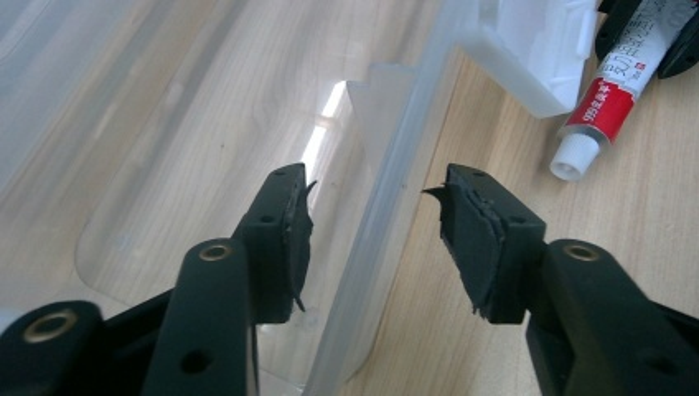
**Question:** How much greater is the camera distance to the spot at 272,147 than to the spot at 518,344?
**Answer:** about 2.1 in

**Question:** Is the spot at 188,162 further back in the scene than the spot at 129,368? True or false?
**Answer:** true

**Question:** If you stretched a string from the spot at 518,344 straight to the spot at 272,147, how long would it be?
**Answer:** about 6.0 in

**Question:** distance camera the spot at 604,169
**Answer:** about 6.5 in

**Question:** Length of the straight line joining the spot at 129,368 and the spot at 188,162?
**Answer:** about 6.3 in

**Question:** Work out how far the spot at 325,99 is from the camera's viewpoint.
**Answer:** about 8.1 in

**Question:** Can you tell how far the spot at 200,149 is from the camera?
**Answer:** about 8.2 in

